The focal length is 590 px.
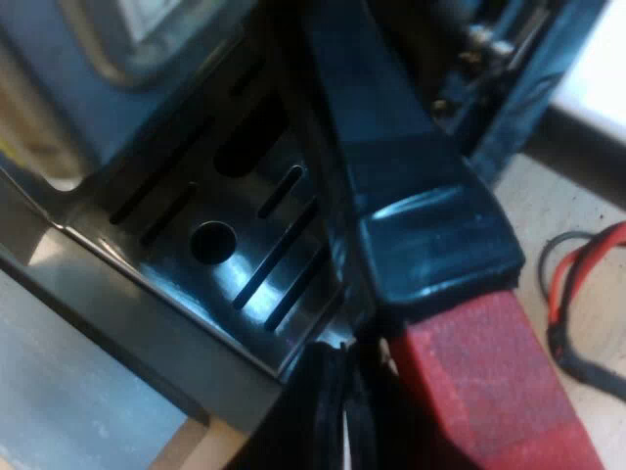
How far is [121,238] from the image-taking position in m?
0.25

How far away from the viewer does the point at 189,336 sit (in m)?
0.23

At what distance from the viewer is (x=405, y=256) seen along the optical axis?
9.0 cm

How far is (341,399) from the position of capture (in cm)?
10.4

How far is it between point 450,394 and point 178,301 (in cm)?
17.0

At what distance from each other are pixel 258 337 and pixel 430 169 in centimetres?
14.7

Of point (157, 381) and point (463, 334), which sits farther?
point (157, 381)

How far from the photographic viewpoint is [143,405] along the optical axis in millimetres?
227

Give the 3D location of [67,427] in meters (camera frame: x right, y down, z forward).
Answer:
(-0.095, 0.066, 0.224)

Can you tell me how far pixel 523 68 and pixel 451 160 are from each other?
0.05 metres

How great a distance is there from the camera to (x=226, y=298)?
0.777 ft

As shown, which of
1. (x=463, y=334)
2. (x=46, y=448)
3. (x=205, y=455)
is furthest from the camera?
(x=205, y=455)

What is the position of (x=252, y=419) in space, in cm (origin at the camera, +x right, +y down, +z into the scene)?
(-2.6, 6.4, 22.5)

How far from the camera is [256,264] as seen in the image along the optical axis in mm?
242

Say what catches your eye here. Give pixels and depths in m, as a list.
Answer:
- tilted handle (412,186): 0.096 m
- drip tray (210,246): 0.247 m

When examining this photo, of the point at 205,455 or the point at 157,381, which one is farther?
the point at 205,455

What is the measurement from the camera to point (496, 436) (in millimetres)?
82

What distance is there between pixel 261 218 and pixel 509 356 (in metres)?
0.17
